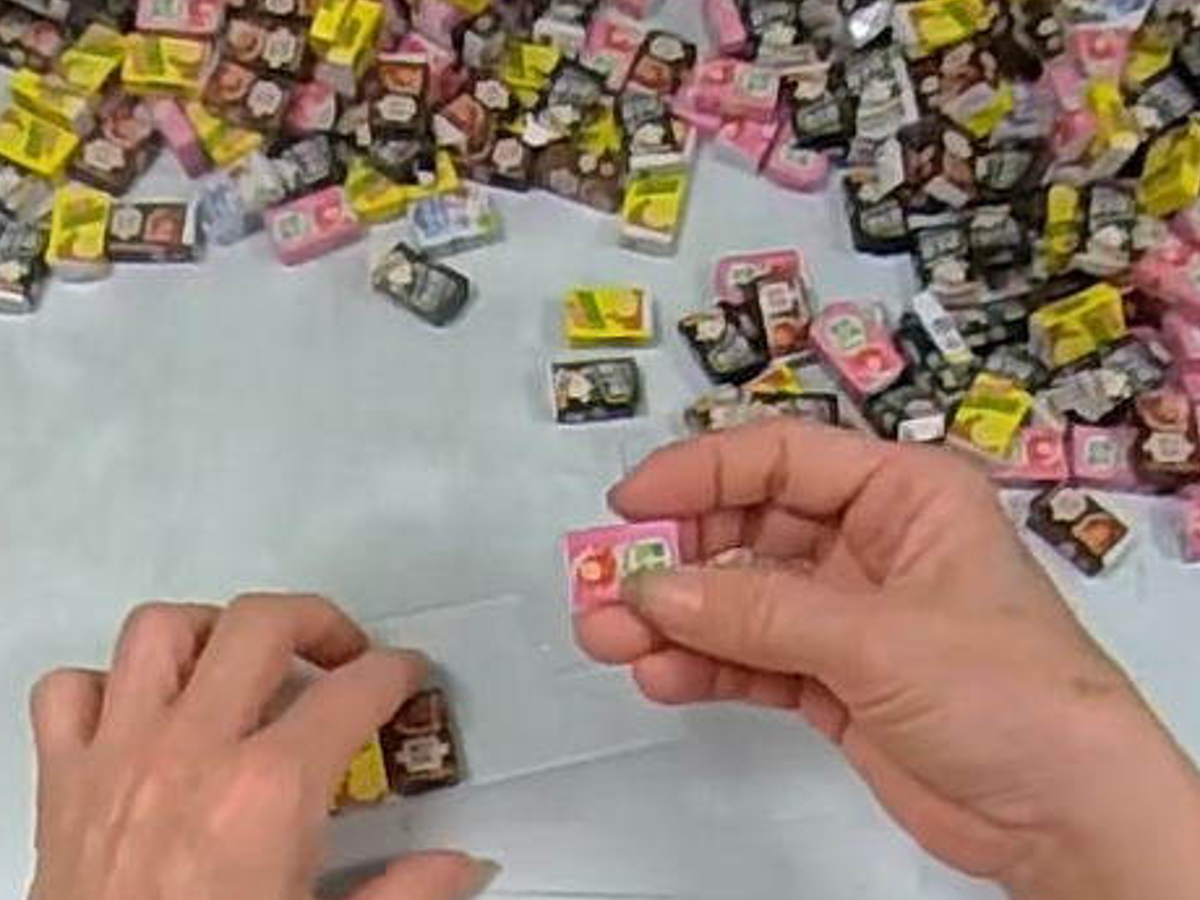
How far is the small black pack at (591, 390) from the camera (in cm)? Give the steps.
Opposite edges: (551, 389), (643, 389)
Actual span ≈ 2.7 cm
Apparent span = 643 - 551 = 92 px
Focal length ≈ 1570 px
Depth = focal length × actual span / apparent span = 1570 × 2.7 / 92 = 46.1 cm
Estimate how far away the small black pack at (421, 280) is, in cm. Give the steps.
Opposite edges: (376, 260), (465, 310)
Actual span ≈ 3.1 cm
Apparent span = √((465 - 376)² + (310 - 260)²) = 102 px
Depth = focal length × actual span / apparent span = 1570 × 3.1 / 102 = 47.7 cm
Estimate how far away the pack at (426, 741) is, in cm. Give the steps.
Opposite edges: (418, 691), (439, 789)
Actual span ≈ 2.7 cm
Apparent span = √((439 - 418)² + (789 - 691)²) = 100 px
Depth = focal length × actual span / apparent span = 1570 × 2.7 / 100 = 42.4 cm
